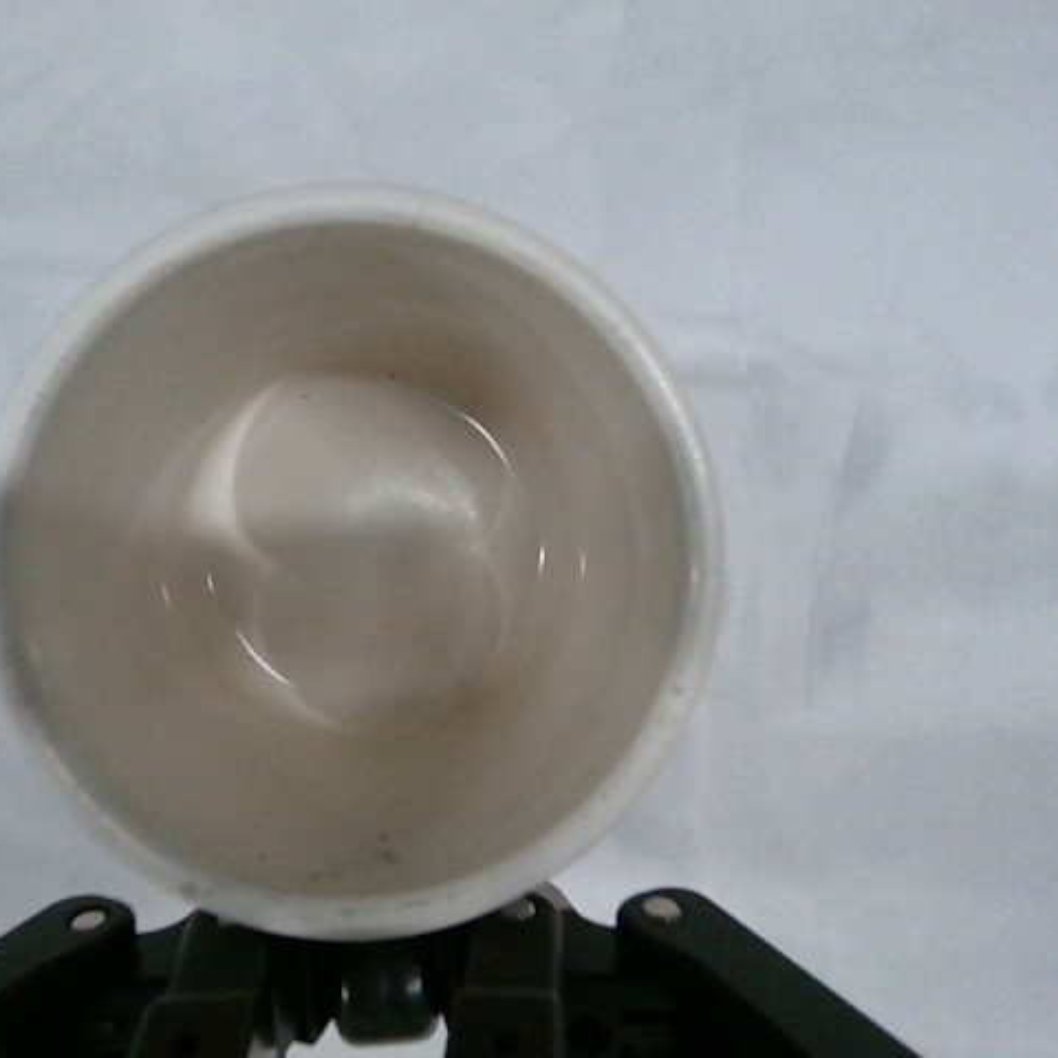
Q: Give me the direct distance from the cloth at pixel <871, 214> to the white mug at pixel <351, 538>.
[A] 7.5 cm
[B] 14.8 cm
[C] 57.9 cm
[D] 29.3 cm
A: [B] 14.8 cm
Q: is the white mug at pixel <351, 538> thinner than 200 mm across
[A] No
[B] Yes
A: [B] Yes
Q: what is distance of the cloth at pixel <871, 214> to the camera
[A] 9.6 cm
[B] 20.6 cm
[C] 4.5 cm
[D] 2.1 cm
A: [B] 20.6 cm
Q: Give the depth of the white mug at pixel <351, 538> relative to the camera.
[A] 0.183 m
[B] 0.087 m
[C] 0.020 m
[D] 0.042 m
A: [A] 0.183 m
